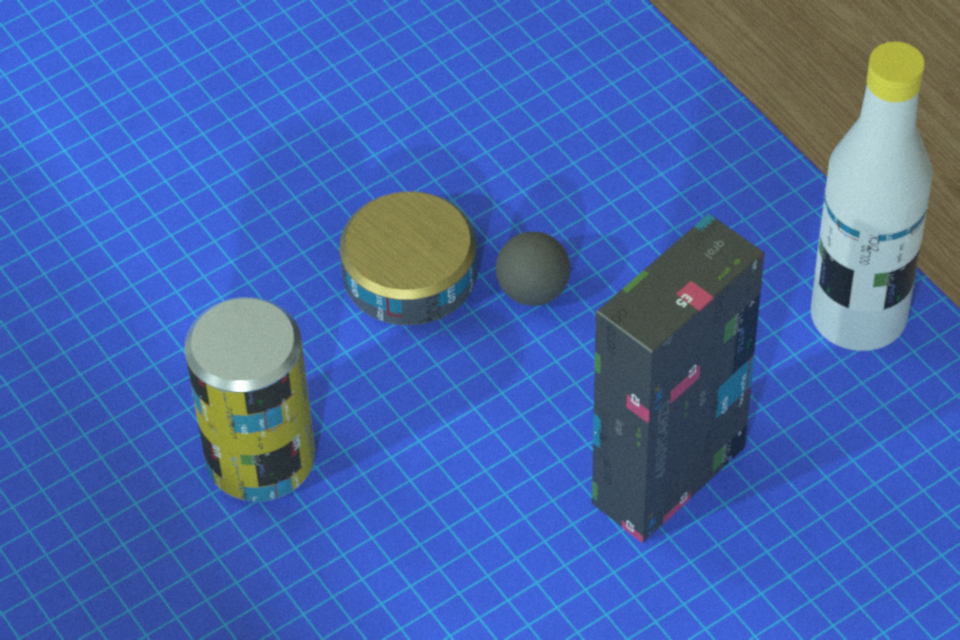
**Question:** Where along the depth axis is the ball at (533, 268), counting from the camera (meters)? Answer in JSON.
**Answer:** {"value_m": 1.7}

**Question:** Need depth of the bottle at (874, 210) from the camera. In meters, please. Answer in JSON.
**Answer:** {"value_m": 1.6}

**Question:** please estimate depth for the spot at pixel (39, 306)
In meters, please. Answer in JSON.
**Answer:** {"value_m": 1.7}

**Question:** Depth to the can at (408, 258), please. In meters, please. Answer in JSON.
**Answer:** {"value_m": 1.7}

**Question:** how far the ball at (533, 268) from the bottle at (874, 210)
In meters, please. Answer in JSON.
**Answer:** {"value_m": 0.2}

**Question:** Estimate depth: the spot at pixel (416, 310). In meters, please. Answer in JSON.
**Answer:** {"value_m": 1.7}

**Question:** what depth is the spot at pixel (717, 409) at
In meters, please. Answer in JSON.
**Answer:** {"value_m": 1.6}

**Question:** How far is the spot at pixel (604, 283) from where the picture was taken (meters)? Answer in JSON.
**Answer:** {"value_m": 1.7}

